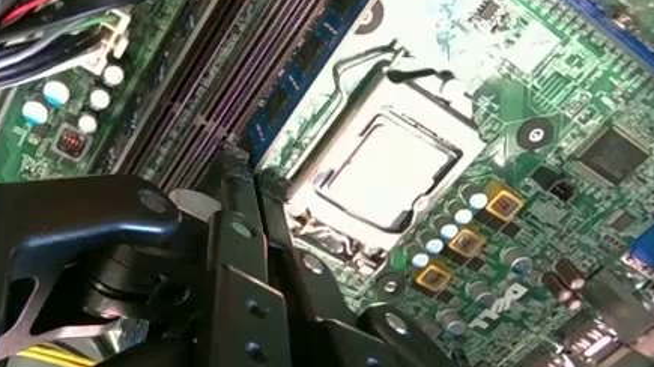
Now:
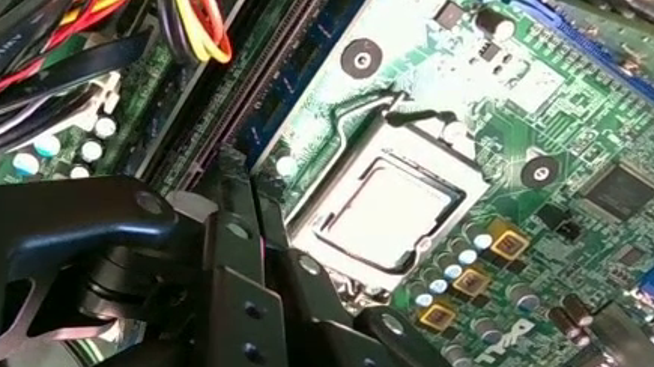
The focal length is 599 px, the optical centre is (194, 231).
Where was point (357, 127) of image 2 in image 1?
[358, 83]
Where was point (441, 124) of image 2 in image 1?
[439, 82]
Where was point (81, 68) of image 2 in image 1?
[96, 1]
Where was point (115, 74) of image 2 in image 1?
[125, 17]
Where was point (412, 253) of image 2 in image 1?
[409, 212]
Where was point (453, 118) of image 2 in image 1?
[451, 76]
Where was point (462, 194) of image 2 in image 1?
[459, 154]
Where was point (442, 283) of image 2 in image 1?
[438, 243]
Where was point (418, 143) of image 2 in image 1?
[417, 100]
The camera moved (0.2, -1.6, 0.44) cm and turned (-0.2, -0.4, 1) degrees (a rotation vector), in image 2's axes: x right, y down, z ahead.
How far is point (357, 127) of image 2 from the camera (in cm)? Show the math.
Same point in image 1: (358, 83)
Lens distortion: small
Without the rotation = (358, 83) rotated by (0.2, 0.4, -1) degrees = (360, 78)
Shift in y = 78 − 127 = -49 px
Pixels from centre = 78 − 231 = -153 px
Depth = (focal length × move down − pixels from centre × move ahead) ÷ shift = (599 × (-1.6) − (-153) × 0.44) ÷ (-49) = (-958.4 − (-67.32)) ÷ (-49) = -891.08 ÷ (-49) = 18.2 cm
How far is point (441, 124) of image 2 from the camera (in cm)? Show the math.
Same point in image 1: (439, 82)
Lens distortion: small
Without the rotation = (439, 82) rotated by (0.2, 0.4, -1) degrees = (441, 75)
Shift in y = 75 − 124 = -49 px
Pixels from centre = 75 − 231 = -156 px
Depth = (focal length × move down − pixels from centre × move ahead) ÷ shift = (599 × (-1.6) − (-156) × 0.44) ÷ (-49) = (-958.4 − (-68.64)) ÷ (-49) = -889.76 ÷ (-49) = 18.2 cm
